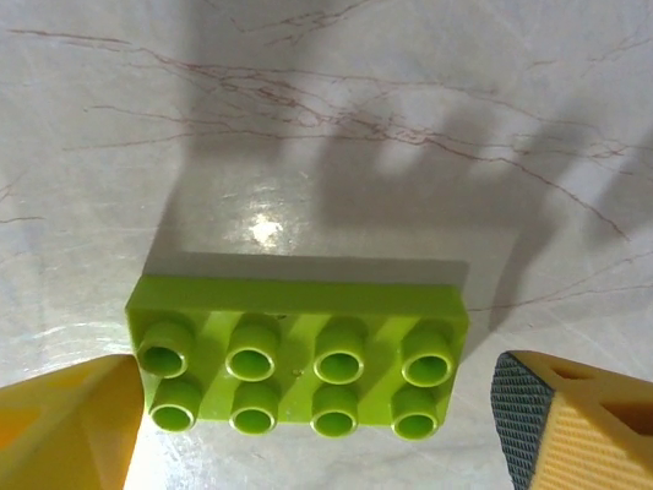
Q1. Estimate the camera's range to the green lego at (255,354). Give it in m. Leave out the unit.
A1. 0.089

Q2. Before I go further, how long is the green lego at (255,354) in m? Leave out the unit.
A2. 0.057

